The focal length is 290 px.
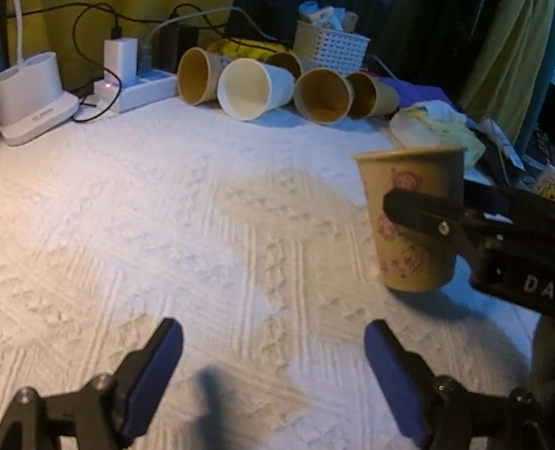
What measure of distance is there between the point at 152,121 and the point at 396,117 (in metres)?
0.313

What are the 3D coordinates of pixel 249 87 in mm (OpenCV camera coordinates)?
(-29, -152, 296)

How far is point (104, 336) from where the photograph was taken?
0.120 metres

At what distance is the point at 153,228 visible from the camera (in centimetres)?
17.9

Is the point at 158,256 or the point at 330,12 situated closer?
the point at 158,256

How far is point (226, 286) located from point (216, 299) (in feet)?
0.035

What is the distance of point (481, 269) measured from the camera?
3.31 inches

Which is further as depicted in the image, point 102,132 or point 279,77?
point 279,77

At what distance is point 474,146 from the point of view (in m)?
0.335

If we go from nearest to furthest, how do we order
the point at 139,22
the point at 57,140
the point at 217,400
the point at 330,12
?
the point at 217,400 → the point at 57,140 → the point at 139,22 → the point at 330,12

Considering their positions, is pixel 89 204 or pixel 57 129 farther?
pixel 57 129

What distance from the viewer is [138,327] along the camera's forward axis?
5.09 inches

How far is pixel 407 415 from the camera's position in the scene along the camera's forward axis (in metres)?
0.066

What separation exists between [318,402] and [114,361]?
10.2cm

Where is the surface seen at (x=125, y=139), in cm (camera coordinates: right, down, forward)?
(-14.7, -8.6, 25.0)

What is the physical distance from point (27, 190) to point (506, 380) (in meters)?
0.405

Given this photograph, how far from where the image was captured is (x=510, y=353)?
0.531ft

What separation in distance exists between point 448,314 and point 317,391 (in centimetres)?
11.9

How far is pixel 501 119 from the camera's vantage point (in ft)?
2.626

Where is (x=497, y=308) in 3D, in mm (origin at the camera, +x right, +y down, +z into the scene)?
(193, 68, 194)

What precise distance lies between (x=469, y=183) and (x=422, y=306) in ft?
0.301

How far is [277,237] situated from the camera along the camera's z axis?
198 mm

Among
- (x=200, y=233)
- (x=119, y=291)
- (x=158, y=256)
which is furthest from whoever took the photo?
(x=200, y=233)
